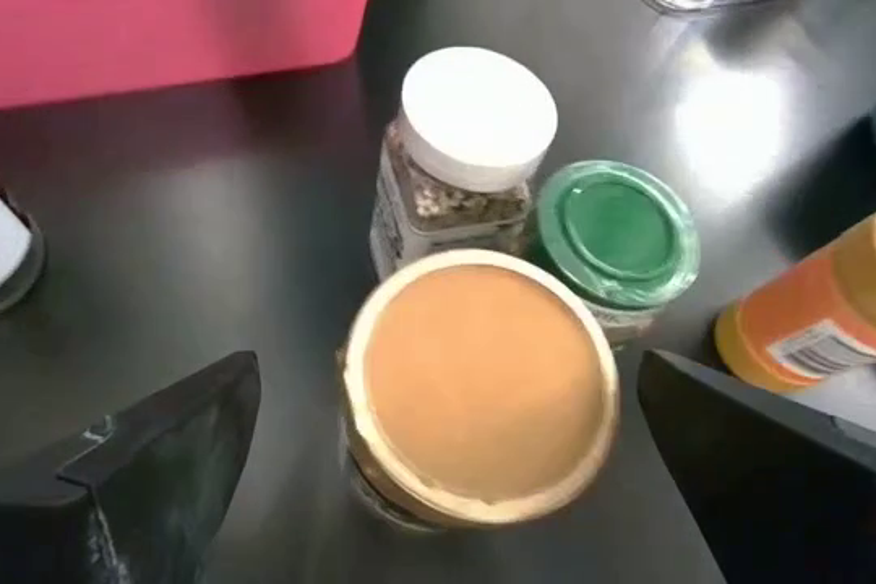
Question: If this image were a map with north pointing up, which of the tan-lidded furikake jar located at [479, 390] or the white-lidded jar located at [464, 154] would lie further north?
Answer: the white-lidded jar

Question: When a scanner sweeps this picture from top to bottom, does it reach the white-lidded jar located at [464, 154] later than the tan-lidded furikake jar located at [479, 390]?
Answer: no

